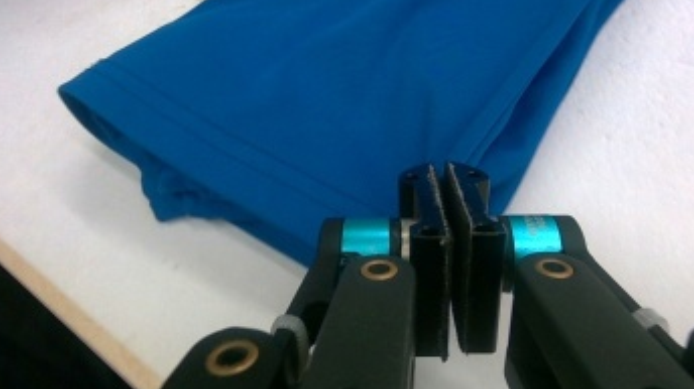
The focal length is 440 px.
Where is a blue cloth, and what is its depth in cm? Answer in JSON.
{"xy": [345, 71], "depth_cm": 16.8}
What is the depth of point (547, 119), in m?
0.145
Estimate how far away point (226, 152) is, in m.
0.148
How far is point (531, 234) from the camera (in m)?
0.084
